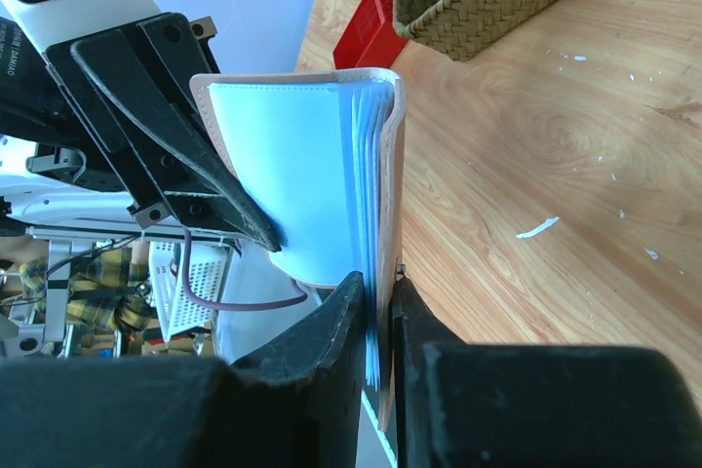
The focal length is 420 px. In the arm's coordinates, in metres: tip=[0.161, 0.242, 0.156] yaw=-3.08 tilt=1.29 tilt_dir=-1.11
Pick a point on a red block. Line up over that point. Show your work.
Red block: pixel (381, 43)
Spot straight below the gripper: (596, 294)
Error right in the picture ~ -0.175 m
Error up in the picture ~ 0.253 m
Picture right, in the arm's axes = (cos(yaw), sin(yaw)) = (cos(-3.08), sin(-3.08)) = (-0.998, -0.062)
Picture up, in the arm's axes = (-sin(yaw), cos(yaw)) = (0.062, -0.998)
Move = error right * picture right + error up * picture up = -0.175 * (-0.998, -0.062) + 0.253 * (0.062, -0.998) = (0.190, -0.242) m
Target = tip + move = (0.161, 0.242) + (0.190, -0.242) = (0.351, 0.000) m
Distance to move = sqrt(0.190**2 + (-0.242)**2) = 0.308 m
Lined up already (within 0.02 m)? 0.308 >= 0.02, so no
